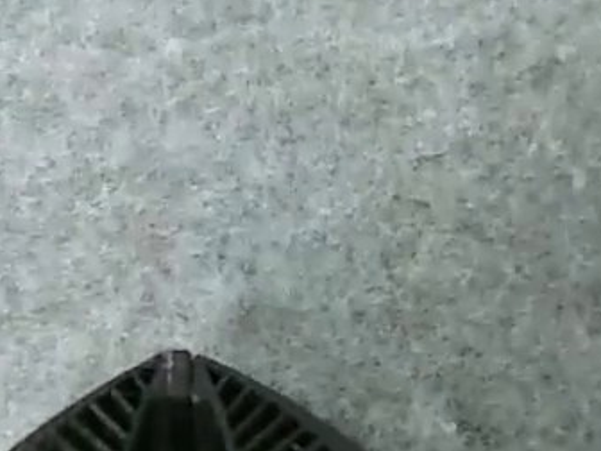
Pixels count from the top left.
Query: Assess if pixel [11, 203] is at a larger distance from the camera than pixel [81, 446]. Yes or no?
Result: yes
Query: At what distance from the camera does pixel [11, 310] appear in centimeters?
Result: 14.5
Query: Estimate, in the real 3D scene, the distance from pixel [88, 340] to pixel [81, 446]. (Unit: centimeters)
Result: 4.4
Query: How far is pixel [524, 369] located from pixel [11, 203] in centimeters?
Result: 9.3
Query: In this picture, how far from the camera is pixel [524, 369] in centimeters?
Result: 13.1
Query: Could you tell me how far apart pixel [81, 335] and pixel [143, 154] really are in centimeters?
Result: 3.4
